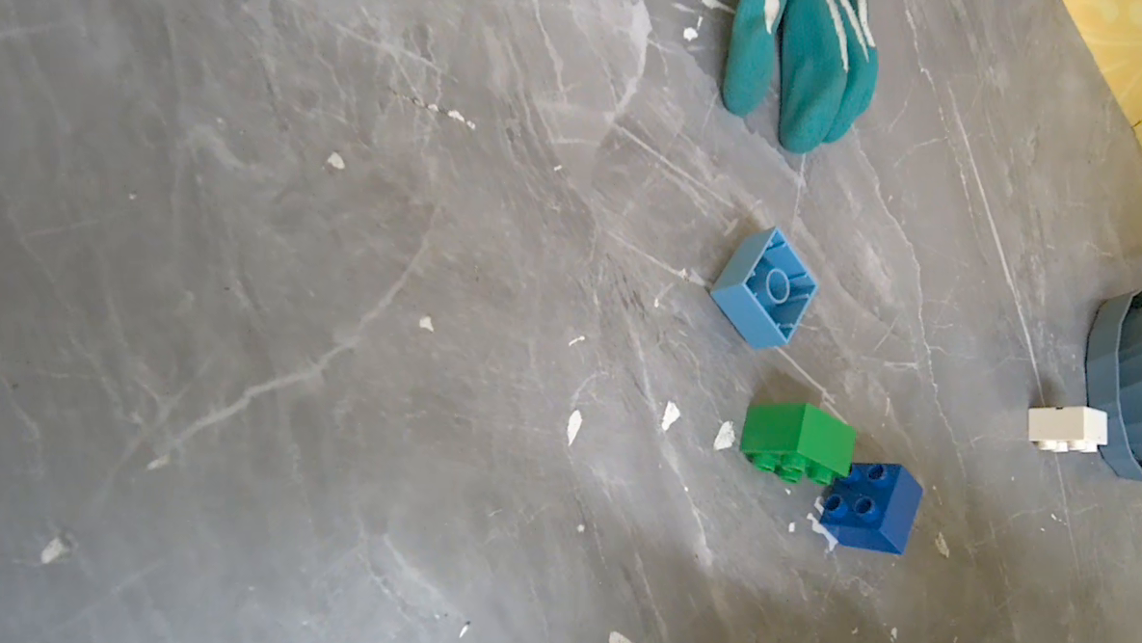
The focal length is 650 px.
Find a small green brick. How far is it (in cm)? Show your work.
Pixel: (795, 439)
Endpoints: (741, 434), (853, 452)
Apparent size = √((853 − 741)² + (452 − 434)²) = 113 px
Real size ≈ 4.4 cm
Depth = focal length × real size ÷ apparent size = 650 × 4.4 ÷ 113 = 25.3 cm
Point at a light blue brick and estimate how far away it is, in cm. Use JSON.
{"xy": [765, 286], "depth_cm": 25.5}
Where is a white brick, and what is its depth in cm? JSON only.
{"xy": [1066, 426], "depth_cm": 39.4}
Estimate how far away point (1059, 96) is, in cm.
46.3
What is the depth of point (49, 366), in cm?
15.0
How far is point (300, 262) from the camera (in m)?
0.181
